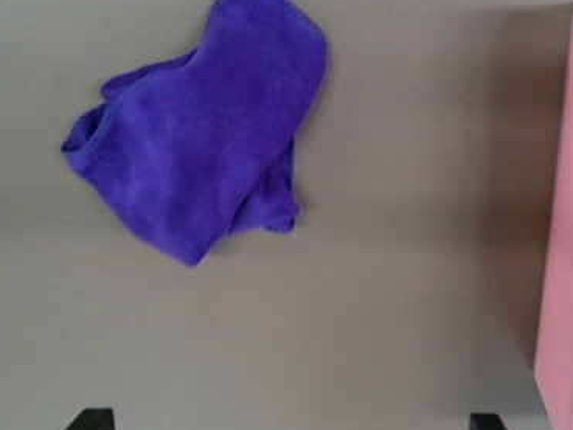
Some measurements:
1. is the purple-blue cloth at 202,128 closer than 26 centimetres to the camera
Nope.
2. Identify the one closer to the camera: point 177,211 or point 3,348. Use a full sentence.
Point 177,211 and point 3,348 differ in depth, and the closer of them is point 177,211.
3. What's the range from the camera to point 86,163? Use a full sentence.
From where the picture was taken, point 86,163 is about 40.4 centimetres away.
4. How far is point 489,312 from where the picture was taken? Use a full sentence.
From where the picture was taken, point 489,312 is about 46.2 centimetres away.
